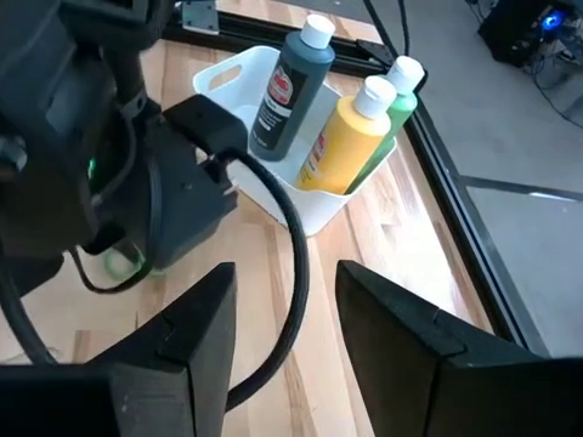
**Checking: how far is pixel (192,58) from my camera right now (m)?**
0.529

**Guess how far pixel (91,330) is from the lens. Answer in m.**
0.292

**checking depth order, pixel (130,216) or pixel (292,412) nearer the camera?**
pixel (130,216)

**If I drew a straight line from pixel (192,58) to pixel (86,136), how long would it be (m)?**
0.454

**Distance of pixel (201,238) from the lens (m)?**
0.210

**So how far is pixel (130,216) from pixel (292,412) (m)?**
0.209

